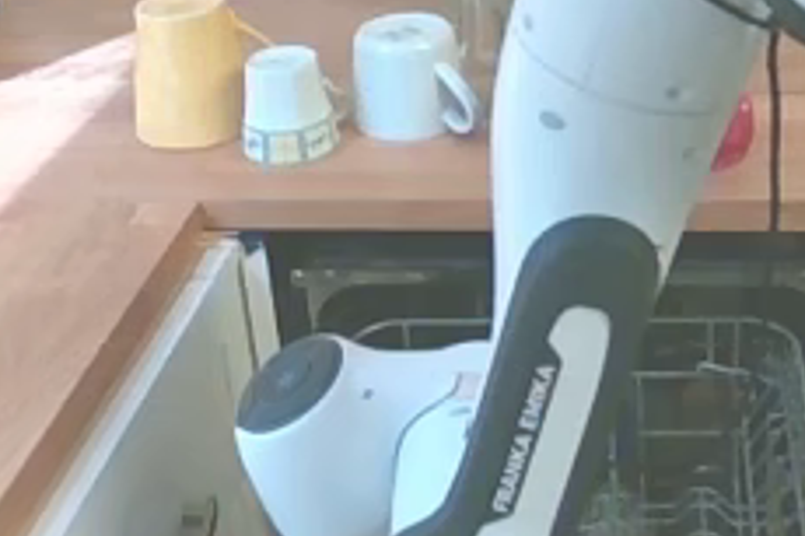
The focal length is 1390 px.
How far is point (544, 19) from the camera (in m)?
0.605
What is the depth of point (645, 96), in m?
0.592
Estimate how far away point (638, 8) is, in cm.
57.5
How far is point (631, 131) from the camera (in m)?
0.598
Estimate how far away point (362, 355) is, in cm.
75.2
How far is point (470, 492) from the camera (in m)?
0.641
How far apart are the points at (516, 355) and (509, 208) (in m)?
0.065
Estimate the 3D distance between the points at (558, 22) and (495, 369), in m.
0.159
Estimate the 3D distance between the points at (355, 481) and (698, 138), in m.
0.274
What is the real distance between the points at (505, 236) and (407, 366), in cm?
15.6
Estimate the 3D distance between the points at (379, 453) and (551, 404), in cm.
15.9
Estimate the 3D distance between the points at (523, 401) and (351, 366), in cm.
14.8
